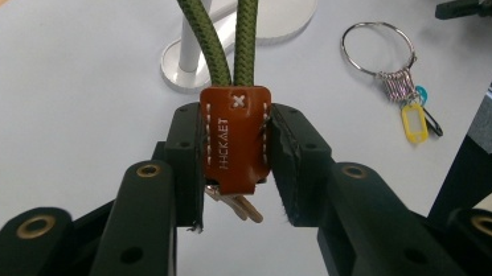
(1) Tell me the distance from the viewpoint to the yellow key tag. Report lengths in cm. Tell me briefly.
Solution: Roughly 33.9 centimetres from the viewpoint.
(2) The yellow key tag — how long is it? Report lengths in cm. Tell me briefly.
Solution: It's 4.7 centimetres long.
